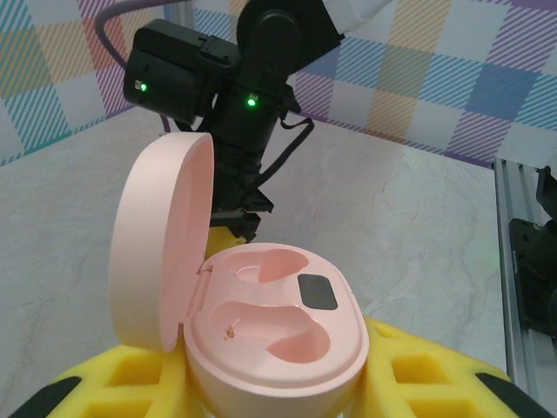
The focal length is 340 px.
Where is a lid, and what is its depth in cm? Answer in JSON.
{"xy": [163, 217], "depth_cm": 5.4}
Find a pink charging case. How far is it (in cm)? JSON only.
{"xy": [267, 317], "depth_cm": 7.6}
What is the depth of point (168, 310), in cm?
6.4
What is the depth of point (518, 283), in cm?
40.7
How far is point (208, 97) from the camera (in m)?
0.28
